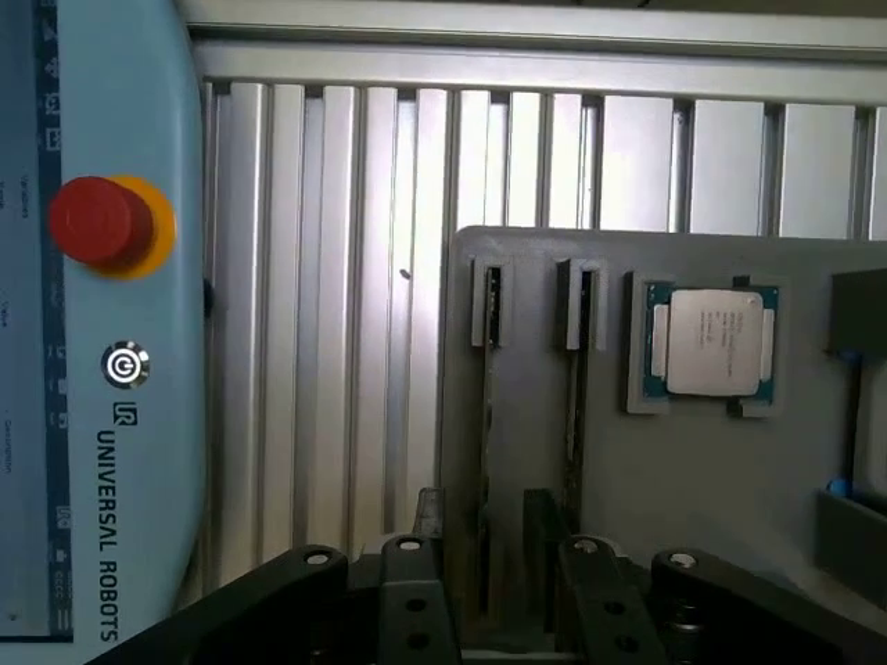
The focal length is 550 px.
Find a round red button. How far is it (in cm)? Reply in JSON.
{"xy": [100, 220], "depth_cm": 17.5}
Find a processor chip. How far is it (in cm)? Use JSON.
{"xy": [715, 326], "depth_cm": 21.5}
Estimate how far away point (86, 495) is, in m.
0.199
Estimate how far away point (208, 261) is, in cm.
23.8
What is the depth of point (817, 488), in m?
0.231
